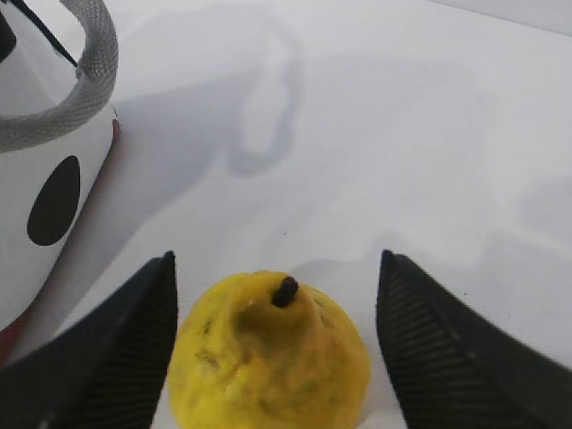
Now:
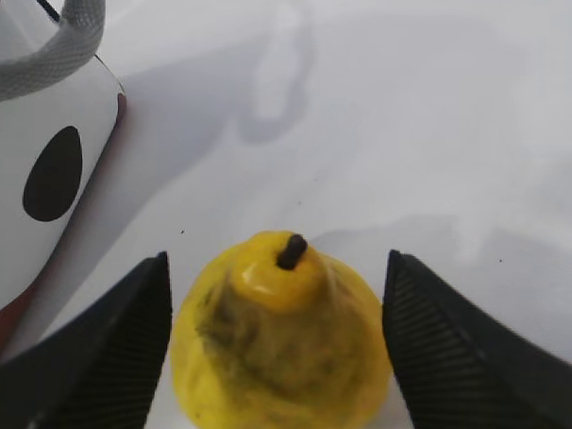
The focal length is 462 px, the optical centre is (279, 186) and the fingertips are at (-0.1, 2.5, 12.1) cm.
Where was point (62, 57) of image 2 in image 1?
[80, 108]
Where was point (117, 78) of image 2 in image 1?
[112, 106]
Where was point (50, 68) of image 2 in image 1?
[69, 119]
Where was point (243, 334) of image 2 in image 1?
[240, 360]
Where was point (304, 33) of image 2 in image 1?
[293, 69]
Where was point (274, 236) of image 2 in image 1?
[269, 276]
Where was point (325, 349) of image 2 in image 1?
[310, 374]
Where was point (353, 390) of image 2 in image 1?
[333, 409]
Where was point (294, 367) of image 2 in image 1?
[284, 389]
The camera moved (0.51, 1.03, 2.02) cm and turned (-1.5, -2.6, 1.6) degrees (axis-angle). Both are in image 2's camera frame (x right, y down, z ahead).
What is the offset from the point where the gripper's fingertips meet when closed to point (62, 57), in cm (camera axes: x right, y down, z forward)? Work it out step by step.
Match in image 1: (80, 108)
Lens distortion: small
With the camera's turn undone = (80, 108) rotated by (1.5, 2.6, -1.6) degrees = (101, 102)
Disparity in y = 102 − 57 = 45 px
Pixels from centre = 102 − 186 = -84 px
Depth = (focal length × move down − pixels from centre × move ahead) / disparity = (462 × 1.03 − (-84) × 2.02) / 45 = (475.86 − (-169.68)) / 45 = 645.54 / 45 = 14.3 cm
Right of the camera = (x − centre x) × depth / focal length = (62 − 279) × 14.3 / 462 = -6.7 cm
Down from the camera = (y − centre y) × depth / focal length = (57 − 186) × 14.3 / 462 = -4.0 cm
From the fingertips = (right, down, depth) − fingertips = (-6.7, -4.0, 14.3) − (-0.1, 2.5, 12.1) = (-6.6, -6.5, 2.2) cm
Between the fingers? no
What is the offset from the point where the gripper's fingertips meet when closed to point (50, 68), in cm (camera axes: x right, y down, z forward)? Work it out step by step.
Match in image 1: (69, 119)
Lens distortion: small
With the camera's turn undone = (69, 119) rotated by (1.5, 2.6, -1.6) degrees = (91, 114)
Disparity in y = 114 − 68 = 46 px
Pixels from centre = 114 − 186 = -72 px
Depth = (focal length × move down − pixels from centre × move ahead) / disparity = (462 × 1.03 − (-72) × 2.02) / 46 = (475.86 − (-145.44)) / 46 = 621.3 / 46 = 13.5 cm
Right of the camera = (x − centre x) × depth / focal length = (50 − 279) × 13.5 / 462 = -6.7 cm
Down from the camera = (y − centre y) × depth / focal length = (68 − 186) × 13.5 / 462 = -3.4 cm
From the fingertips = (right, down, depth) − fingertips = (-6.7, -3.4, 13.5) − (-0.1, 2.5, 12.1) = (-6.6, -5.9, 1.4) cm
Between the fingers? no
